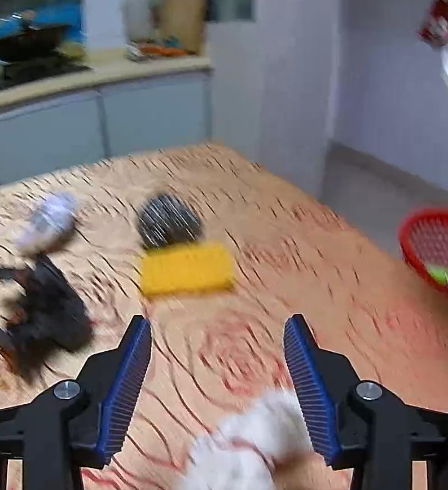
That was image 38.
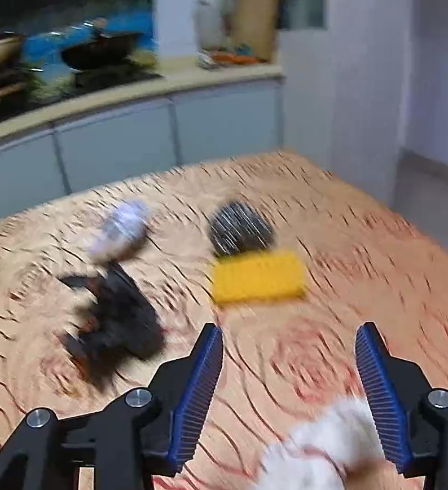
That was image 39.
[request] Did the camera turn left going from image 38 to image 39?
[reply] Yes
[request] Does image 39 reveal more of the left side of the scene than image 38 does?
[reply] Yes
